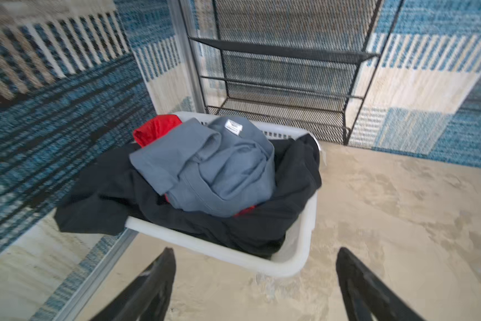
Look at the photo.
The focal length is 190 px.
[request] Using clock directions with 12 straight ahead, is the black cloth near (115, 195) nearer 9 o'clock or 3 o'clock for someone in front of the camera facing it?
[reply] 3 o'clock.
[request] Of the two sideways gaps around the black cloth near (115, 195), is the gap to the left border the smaller one?
[reply] Yes.
